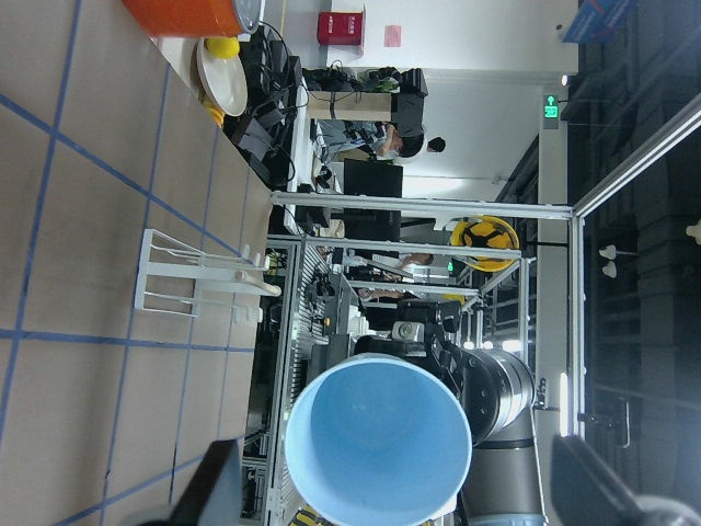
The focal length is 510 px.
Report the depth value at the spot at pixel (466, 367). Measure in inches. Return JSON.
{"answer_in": 14.4}

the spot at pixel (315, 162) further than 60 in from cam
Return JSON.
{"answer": true}

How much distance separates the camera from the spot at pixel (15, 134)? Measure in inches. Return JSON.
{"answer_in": 21.6}

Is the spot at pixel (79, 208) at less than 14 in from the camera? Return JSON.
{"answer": false}

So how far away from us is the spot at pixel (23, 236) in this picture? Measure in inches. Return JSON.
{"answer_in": 22.4}

